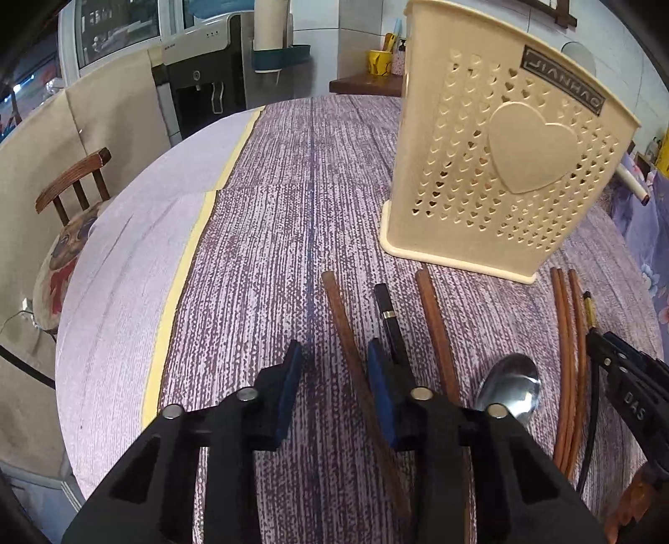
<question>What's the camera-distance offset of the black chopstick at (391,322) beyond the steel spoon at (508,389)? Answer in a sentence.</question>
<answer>That's about 3.9 cm.</answer>
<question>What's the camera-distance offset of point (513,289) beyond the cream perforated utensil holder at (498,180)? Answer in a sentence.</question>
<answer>That's about 5.0 cm.</answer>
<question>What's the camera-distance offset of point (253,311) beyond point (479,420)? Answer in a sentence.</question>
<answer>That's about 8.1 cm.</answer>
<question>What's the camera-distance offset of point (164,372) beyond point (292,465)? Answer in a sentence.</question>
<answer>That's about 2.1 cm.</answer>
